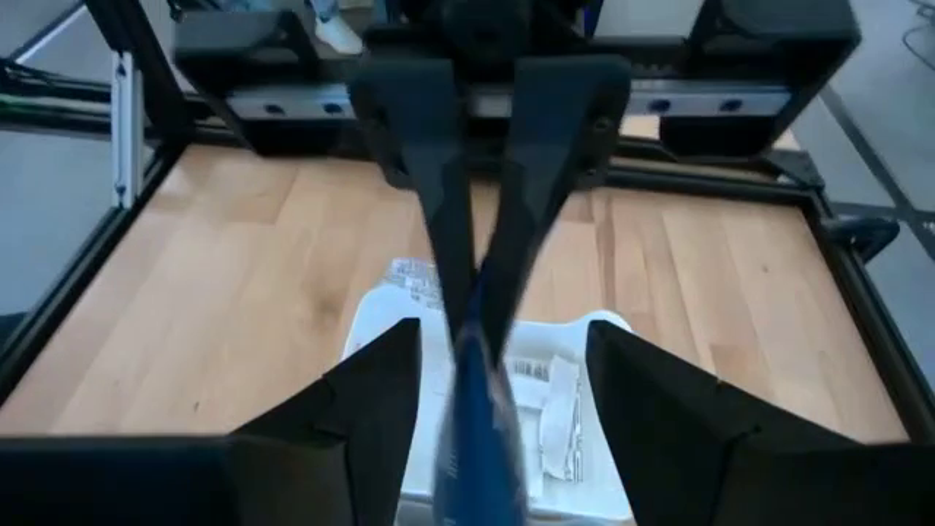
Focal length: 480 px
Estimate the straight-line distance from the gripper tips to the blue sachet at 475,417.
0.019 m from the fingertips.
